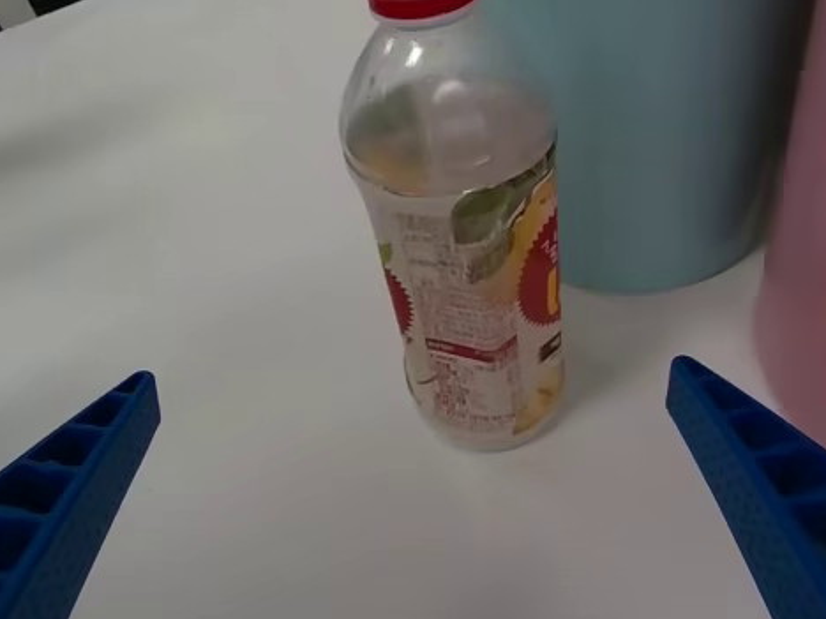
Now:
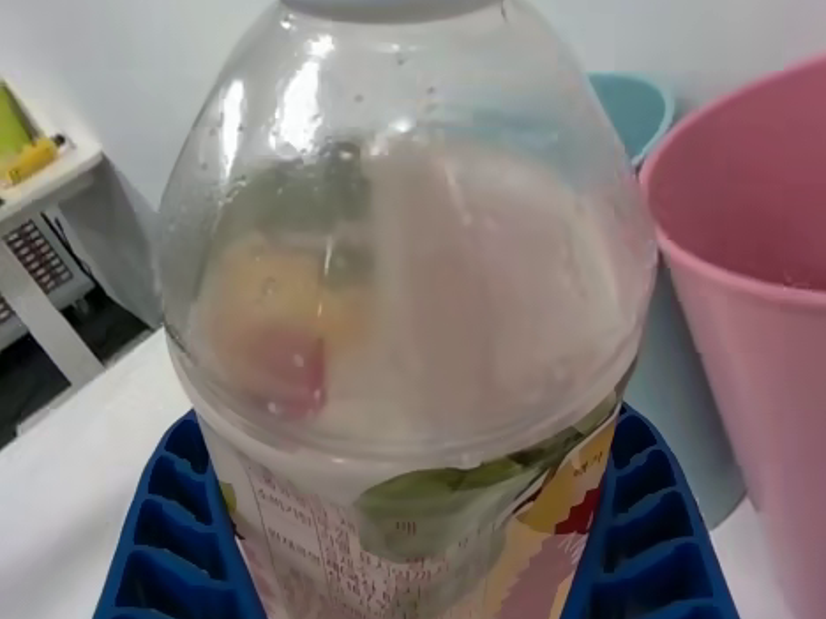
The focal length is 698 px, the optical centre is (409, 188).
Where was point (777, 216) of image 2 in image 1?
out of view
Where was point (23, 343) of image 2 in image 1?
out of view
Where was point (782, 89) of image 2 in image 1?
out of view
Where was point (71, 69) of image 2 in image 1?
out of view
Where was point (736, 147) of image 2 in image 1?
out of view
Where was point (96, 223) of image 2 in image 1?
out of view
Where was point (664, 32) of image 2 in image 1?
out of view
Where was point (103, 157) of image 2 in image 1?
out of view
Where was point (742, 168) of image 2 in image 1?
out of view
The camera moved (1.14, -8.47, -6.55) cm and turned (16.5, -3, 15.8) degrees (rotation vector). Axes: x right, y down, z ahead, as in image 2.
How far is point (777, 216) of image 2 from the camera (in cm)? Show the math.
In image 1: out of view, so can't triangulate
Depth by eye ≈ 31.5 cm
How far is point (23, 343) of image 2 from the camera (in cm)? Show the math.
In image 1: out of view, so can't triangulate
Depth by eye ≈ 248.9 cm
